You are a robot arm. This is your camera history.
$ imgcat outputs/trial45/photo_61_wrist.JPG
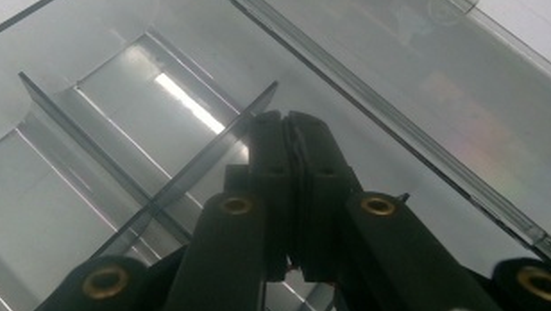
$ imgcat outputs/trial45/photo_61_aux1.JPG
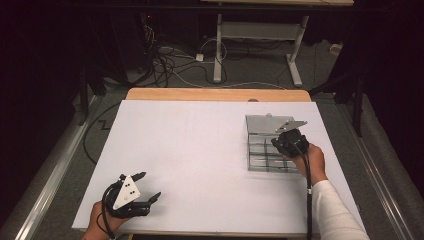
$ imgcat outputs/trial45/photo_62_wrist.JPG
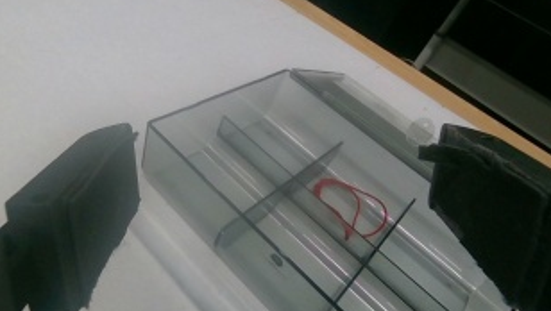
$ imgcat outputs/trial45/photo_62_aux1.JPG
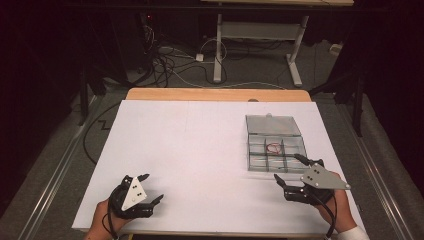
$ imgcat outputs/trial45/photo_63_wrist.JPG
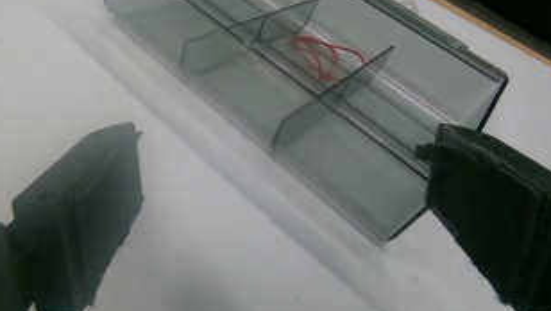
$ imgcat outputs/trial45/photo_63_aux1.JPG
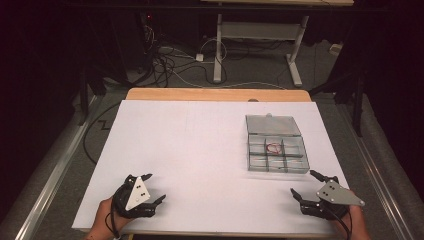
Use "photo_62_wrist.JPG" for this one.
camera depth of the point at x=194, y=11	38.1 centimetres
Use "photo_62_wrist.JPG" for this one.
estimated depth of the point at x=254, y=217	21.4 centimetres
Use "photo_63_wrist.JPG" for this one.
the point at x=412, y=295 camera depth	15.9 centimetres
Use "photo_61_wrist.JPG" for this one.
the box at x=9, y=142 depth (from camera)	13.2 centimetres
